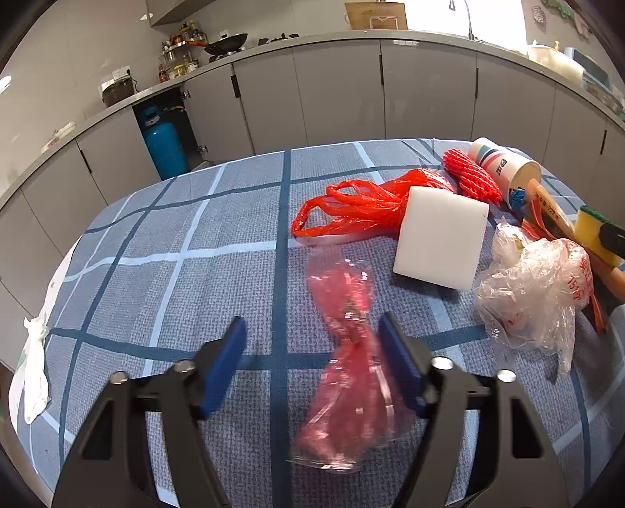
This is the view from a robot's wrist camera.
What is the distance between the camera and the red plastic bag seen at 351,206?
approx. 7.5 inches

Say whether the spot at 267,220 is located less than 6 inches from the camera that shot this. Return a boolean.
false

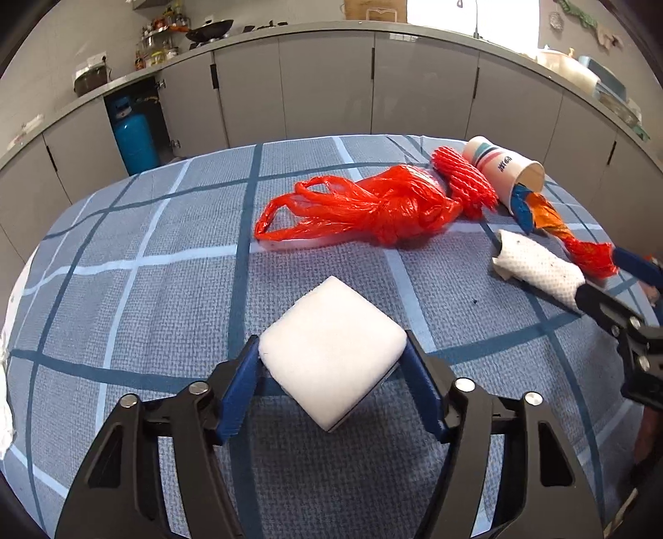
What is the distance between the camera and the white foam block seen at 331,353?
approx. 4.1 inches

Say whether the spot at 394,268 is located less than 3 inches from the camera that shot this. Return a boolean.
false

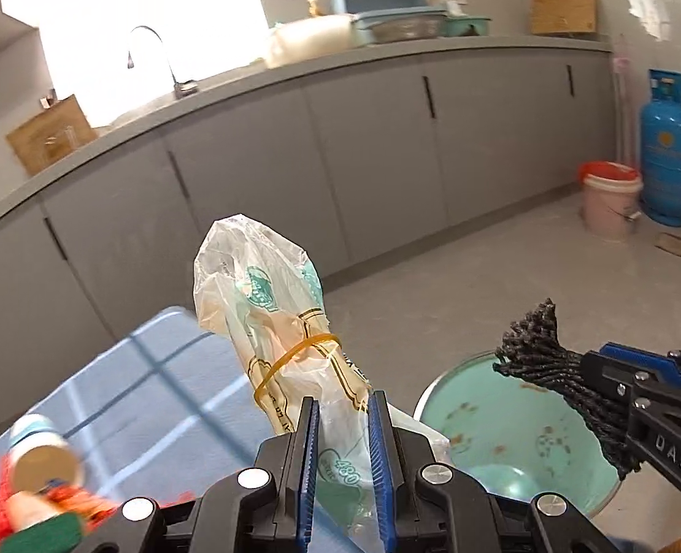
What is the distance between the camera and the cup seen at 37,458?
approx. 8.0 inches

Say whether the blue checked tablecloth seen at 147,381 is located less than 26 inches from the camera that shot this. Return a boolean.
true

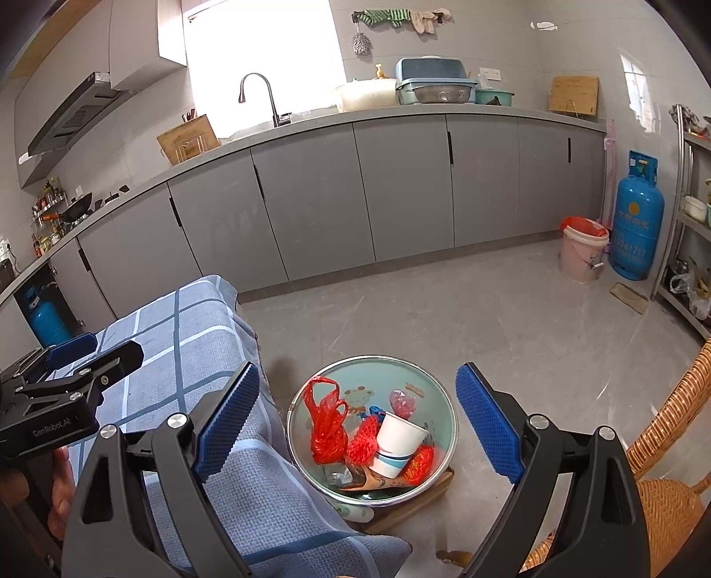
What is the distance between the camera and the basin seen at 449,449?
approx. 10.6 inches

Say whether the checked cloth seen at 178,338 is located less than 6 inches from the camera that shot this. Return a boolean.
false

